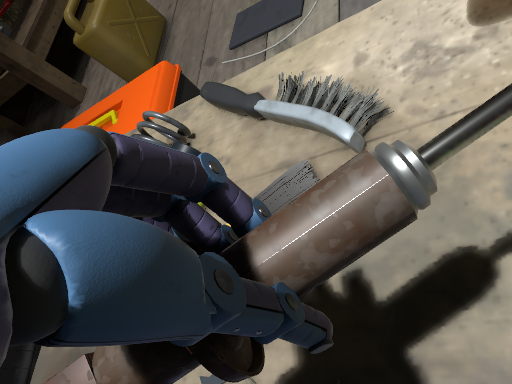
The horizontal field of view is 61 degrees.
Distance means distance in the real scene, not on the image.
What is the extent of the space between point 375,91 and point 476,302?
0.194 meters

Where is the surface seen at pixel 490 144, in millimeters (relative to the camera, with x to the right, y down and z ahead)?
(156, -32, 288)

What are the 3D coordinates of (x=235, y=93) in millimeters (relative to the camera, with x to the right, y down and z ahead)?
(-22, -106, 467)

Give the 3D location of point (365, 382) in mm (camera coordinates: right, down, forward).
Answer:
(69, 121, 274)

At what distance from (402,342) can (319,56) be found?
28.9cm

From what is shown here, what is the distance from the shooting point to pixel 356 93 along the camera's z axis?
0.386 m

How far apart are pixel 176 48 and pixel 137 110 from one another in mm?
481

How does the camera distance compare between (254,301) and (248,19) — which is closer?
(254,301)

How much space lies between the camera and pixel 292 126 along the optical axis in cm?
42.1

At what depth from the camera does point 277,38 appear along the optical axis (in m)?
0.941

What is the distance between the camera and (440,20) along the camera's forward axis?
36.0 cm

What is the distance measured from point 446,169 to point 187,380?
26.9 cm

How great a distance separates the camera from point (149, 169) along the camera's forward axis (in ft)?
0.479

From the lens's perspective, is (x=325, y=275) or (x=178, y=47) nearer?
(x=325, y=275)

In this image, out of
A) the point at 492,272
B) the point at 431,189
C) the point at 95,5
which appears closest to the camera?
the point at 431,189

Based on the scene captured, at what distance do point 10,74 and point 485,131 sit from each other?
1685mm

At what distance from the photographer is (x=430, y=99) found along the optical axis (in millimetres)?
333

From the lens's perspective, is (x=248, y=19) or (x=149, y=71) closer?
(x=149, y=71)

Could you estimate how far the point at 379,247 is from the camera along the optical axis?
0.308 m

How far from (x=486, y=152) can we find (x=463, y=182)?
25 millimetres

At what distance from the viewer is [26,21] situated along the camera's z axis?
5.230 feet

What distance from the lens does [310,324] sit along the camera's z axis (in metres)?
0.164

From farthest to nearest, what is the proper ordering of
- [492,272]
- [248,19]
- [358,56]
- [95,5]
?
1. [95,5]
2. [248,19]
3. [358,56]
4. [492,272]
